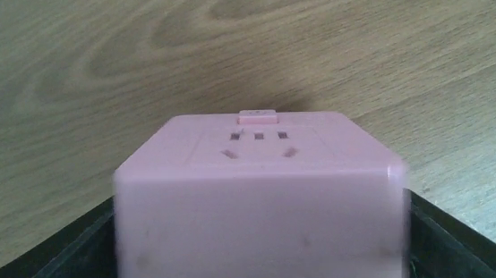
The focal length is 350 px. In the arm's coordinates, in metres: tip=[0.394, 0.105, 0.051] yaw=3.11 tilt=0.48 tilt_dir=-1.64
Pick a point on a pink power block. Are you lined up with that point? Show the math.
Pink power block: at (248, 204)
Where the gripper would land: (262, 213)
Offset right in the picture ≈ -0.002 m
Offset up in the picture ≈ 0.012 m
Picture right, in the arm's axes = (cos(yaw), sin(yaw)) = (cos(3.11), sin(3.11)) = (-1.000, 0.032)
Picture up, in the arm's axes = (-sin(yaw), cos(yaw)) = (-0.032, -1.000)
Move = offset right × picture right + offset up × picture up = -0.002 × (-1.000, 0.032) + 0.012 × (-0.032, -1.000) = (0.002, -0.012) m
Goal = tip + move = (0.394, 0.105) + (0.002, -0.012) = (0.396, 0.093) m
Length of the move = √(0.002² + (-0.012)²) = 0.012 m
Lined up (within 0.02 m)? 0.012 < 0.02, so yes
